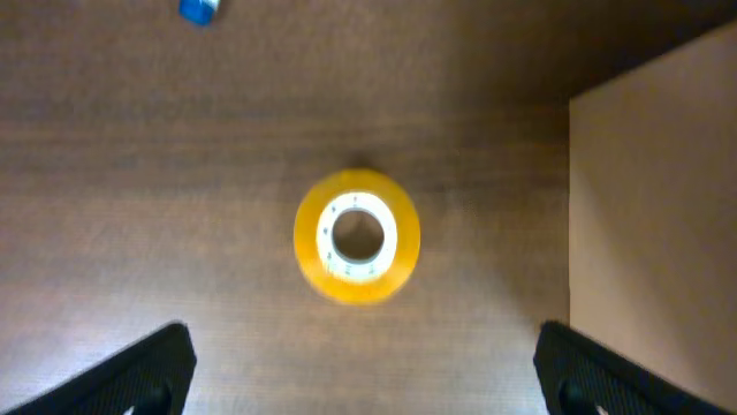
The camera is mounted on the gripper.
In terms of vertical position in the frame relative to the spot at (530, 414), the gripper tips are further up.
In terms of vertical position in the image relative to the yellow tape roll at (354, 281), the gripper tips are further down.
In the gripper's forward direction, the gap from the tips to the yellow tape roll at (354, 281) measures 0.06 m.
